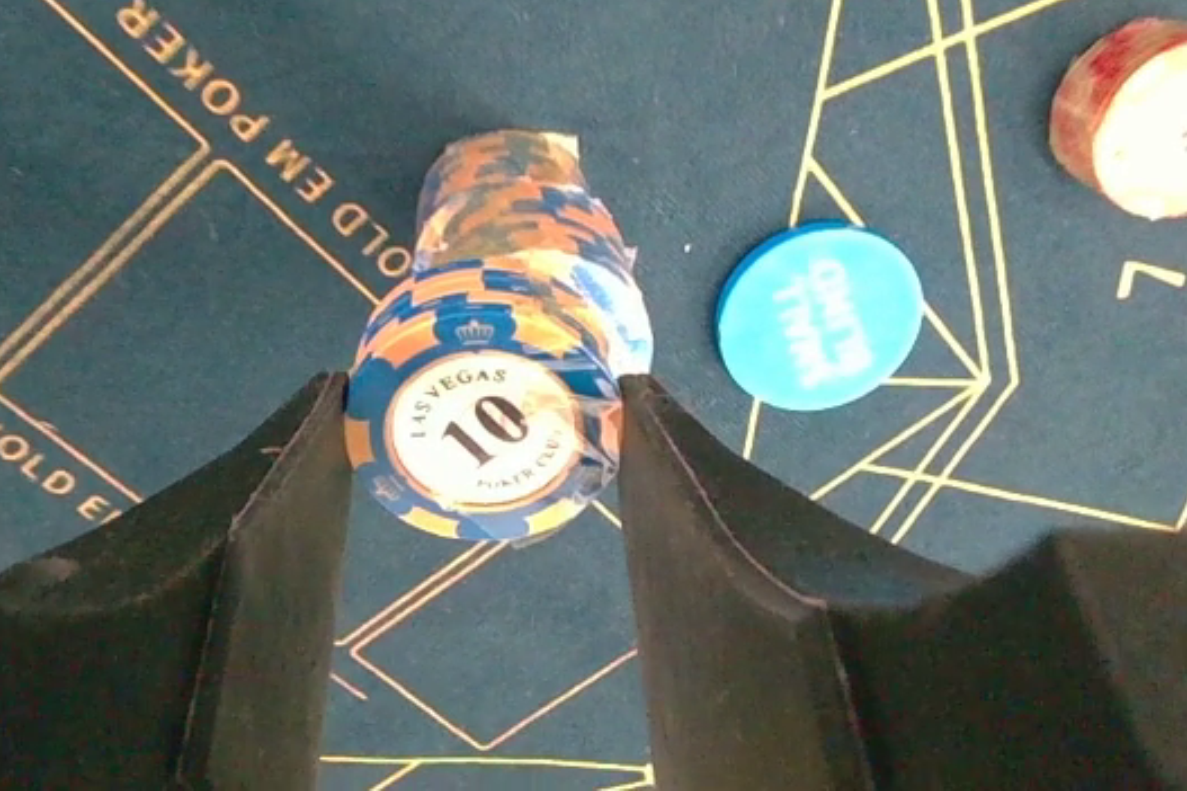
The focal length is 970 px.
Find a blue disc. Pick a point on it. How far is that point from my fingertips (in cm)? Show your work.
Where the fingertips would meet: pixel (492, 382), depth ≈ 14.9 cm
Blue disc: pixel (823, 307), depth ≈ 23.4 cm
Ahead = object depth - fingertip depth = 23.4 - 14.9 = 8.5 cm
Right of the fingertips ≈ 7.9 cm
Down from the fingertips ≈ -0.7 cm
Distance = √(ahead² + right² + down²) = √(8.5² + 7.9² + (-0.7)²) = 11.6 cm
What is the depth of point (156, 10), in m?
0.20
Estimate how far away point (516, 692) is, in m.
0.29
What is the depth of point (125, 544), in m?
0.08
